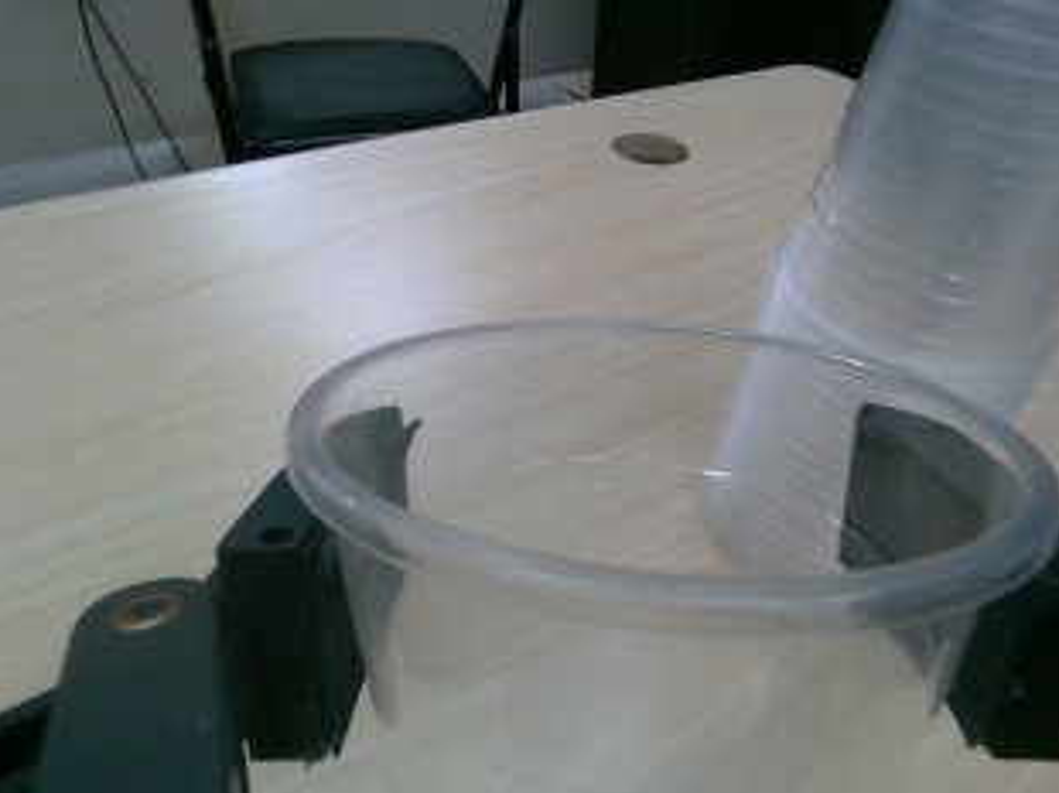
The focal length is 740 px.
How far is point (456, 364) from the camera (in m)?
0.121
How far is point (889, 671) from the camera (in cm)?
6.3
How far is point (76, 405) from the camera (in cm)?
26.3
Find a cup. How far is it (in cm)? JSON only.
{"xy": [630, 668], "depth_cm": 6.0}
